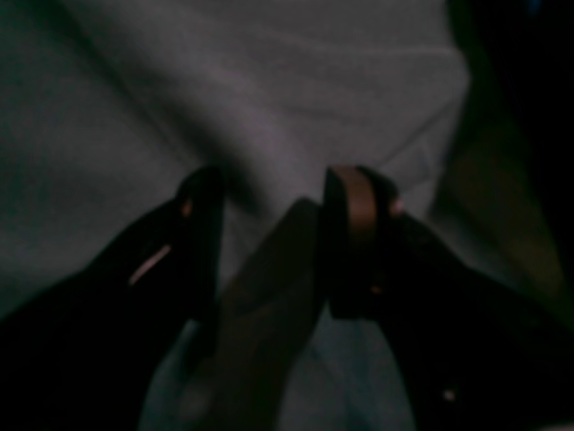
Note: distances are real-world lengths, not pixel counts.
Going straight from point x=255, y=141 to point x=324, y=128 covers 0.9 inches.
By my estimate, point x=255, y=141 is 4.4 inches from the camera.
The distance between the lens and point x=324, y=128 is 4.6 inches.
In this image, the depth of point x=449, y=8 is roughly 4.8 inches.
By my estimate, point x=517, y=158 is 5.1 inches from the camera.
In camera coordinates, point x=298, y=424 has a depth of 4.8 inches.
